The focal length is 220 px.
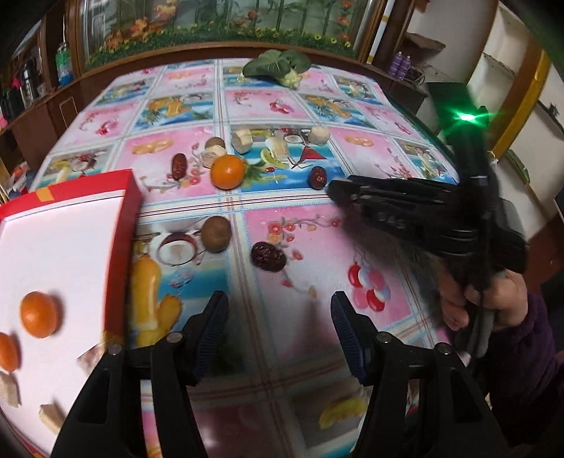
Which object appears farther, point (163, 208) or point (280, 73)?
point (280, 73)

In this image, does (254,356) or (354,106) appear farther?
(354,106)

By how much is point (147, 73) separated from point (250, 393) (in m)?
0.650

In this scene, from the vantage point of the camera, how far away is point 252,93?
33.4 centimetres

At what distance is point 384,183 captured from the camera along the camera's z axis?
18.5cm

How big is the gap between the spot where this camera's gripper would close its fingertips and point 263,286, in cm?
2.5

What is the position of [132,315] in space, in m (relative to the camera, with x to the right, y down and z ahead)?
(-0.104, 0.054, 0.121)

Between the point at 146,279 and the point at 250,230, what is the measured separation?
0.092 metres

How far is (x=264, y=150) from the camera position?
238 millimetres

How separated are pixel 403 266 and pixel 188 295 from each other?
187 millimetres

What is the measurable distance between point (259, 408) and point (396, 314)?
12.8cm

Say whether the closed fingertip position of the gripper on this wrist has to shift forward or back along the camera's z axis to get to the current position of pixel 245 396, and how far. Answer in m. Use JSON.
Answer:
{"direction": "back", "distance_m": 0.023}

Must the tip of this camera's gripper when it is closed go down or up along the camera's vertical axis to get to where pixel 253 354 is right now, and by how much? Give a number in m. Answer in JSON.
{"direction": "down", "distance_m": 0.040}

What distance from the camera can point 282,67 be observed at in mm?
341

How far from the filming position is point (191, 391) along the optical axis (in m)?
0.102

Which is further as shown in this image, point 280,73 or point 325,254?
point 280,73

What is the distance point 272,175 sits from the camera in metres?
0.218

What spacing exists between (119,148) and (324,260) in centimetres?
28.2

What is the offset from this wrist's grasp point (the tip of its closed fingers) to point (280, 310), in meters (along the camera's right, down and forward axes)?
(0.001, 0.015, 0.014)

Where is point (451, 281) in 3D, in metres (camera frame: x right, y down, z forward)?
(0.133, 0.034, 0.128)

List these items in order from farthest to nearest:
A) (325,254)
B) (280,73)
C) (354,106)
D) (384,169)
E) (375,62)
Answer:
(375,62), (354,106), (280,73), (384,169), (325,254)

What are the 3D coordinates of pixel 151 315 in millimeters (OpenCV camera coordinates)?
(-89, 53, 124)

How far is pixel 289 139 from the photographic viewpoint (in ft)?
0.849

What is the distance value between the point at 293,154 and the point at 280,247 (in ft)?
0.419

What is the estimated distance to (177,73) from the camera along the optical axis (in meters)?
0.358

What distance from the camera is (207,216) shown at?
177mm

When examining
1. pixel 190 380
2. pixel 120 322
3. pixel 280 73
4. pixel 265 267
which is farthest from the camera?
pixel 280 73
